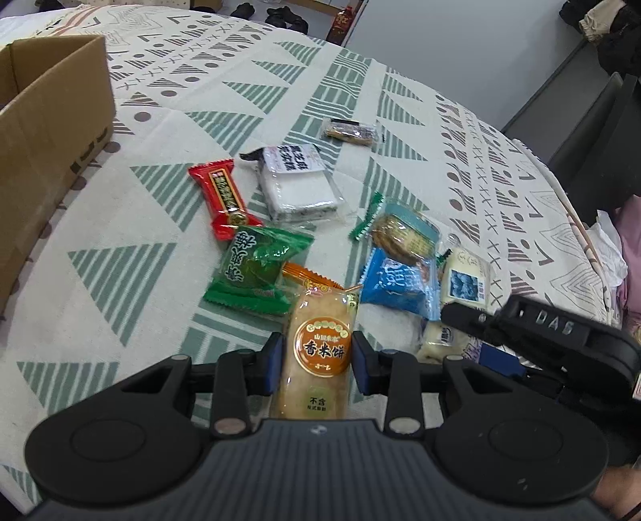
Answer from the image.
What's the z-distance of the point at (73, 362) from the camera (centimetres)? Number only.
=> 11.8
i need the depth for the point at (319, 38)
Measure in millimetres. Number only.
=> 1394
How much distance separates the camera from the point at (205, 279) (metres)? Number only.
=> 0.169
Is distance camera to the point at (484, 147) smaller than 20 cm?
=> nope
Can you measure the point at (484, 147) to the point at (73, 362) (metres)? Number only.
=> 0.527
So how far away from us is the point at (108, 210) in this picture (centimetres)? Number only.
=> 16.5
